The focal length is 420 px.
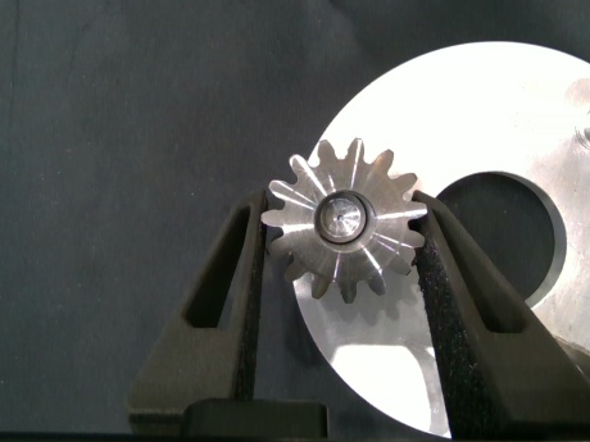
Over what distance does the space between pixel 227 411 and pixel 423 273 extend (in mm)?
68

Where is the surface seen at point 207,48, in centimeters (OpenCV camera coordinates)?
(-3.1, -6.2, 14.9)

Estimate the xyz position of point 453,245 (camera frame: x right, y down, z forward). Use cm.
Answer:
(3.8, 0.6, 9.8)

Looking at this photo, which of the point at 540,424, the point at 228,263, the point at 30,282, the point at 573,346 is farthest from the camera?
the point at 30,282

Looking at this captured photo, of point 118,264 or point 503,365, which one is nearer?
point 503,365

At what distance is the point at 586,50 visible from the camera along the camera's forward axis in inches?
5.64

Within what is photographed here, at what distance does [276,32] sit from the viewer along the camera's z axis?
5.80 inches

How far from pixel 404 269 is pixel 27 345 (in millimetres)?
142

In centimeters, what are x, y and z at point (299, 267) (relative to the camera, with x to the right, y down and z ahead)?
(0.1, 1.2, 11.0)

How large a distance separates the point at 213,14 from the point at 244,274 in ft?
0.345

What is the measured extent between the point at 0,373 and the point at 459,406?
164 millimetres

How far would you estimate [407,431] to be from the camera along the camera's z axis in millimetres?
151

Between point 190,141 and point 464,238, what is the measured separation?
100mm

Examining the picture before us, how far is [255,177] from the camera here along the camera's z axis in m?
0.150

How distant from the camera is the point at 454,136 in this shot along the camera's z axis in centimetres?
13.8

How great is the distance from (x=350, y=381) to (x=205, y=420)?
9.1 centimetres

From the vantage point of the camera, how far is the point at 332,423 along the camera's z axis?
0.153 meters

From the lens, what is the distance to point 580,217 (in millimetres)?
137

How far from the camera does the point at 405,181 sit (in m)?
0.110

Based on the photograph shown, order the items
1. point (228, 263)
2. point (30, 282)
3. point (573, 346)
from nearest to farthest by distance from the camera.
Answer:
1. point (228, 263)
2. point (573, 346)
3. point (30, 282)

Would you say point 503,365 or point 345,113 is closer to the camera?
point 503,365

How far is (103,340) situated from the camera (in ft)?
0.510

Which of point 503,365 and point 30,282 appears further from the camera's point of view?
point 30,282
